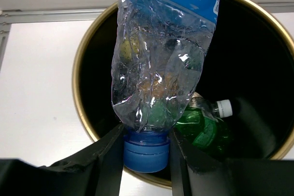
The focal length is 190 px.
In the left-right direction, the dark bin at pixel (x=84, y=114) is displaced from the claw by 5.5 cm left.
From the end effector fingertips to the blue label at pixel (x=195, y=1) it is 9.7 cm.
Moving straight along its axis, the tool tip reaches the level of the dark bin at pixel (x=84, y=114) after 1.8 cm.
